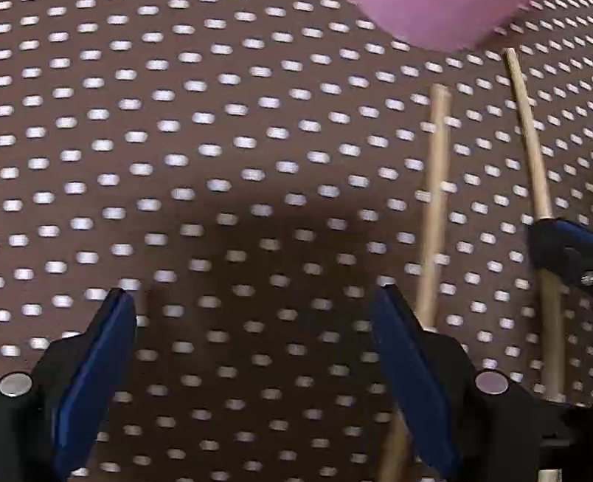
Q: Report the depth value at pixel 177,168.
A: Estimated at 14.8cm.
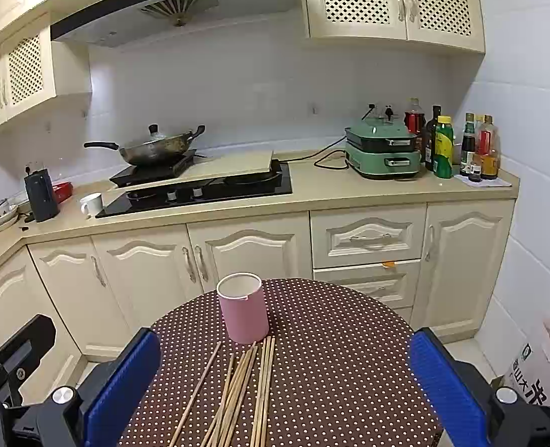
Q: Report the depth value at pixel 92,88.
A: Estimated at 131.4cm.
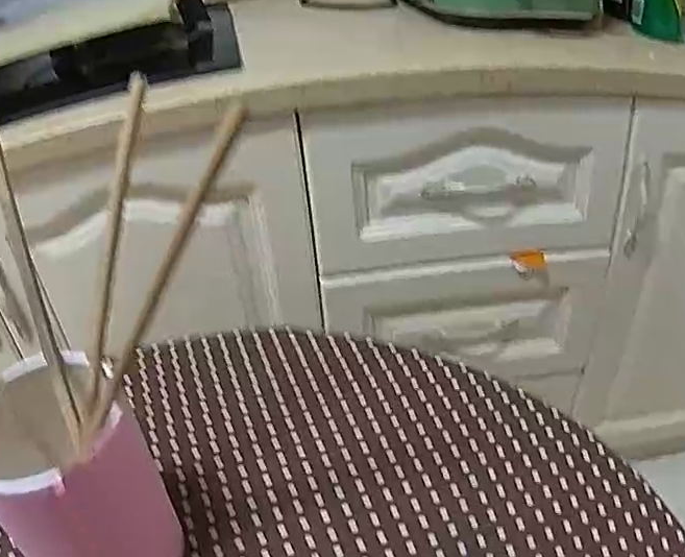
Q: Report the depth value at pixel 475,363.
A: Estimated at 92.2cm.
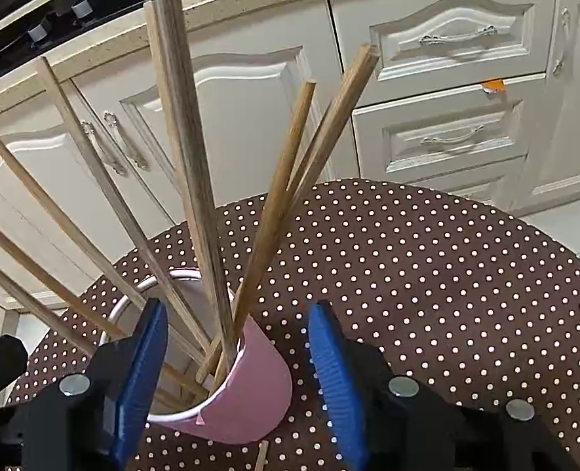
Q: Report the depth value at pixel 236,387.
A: Estimated at 17.3cm.
